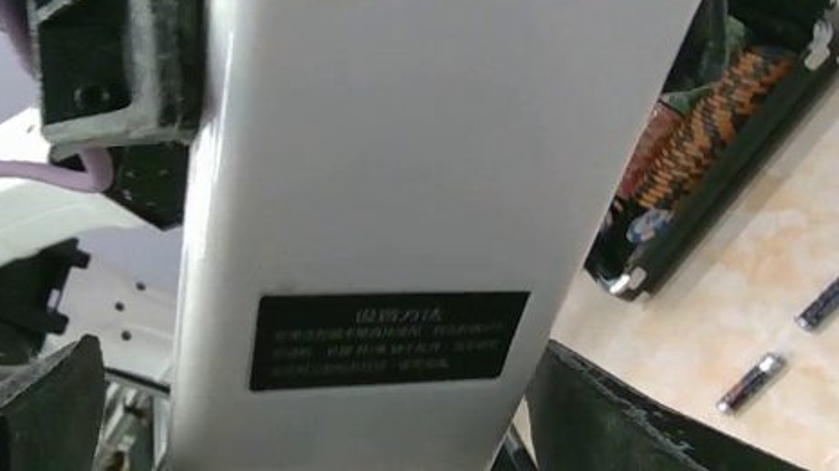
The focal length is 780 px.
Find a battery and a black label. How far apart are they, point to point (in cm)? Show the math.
Battery: pixel (771, 365), depth ≈ 43.6 cm
Black label: pixel (336, 340), depth ≈ 9.9 cm
Gap across the image ≈ 25.2 cm
Depth gap = 43.6 - 9.9 = 33.7 cm
Total distance = sqrt(gap across the image^2 + depth gap^2) = sqrt(25.2^2 + 33.7^2) = 42.1 cm
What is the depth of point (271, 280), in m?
0.092
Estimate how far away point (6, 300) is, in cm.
46.0
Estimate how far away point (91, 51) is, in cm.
14.1
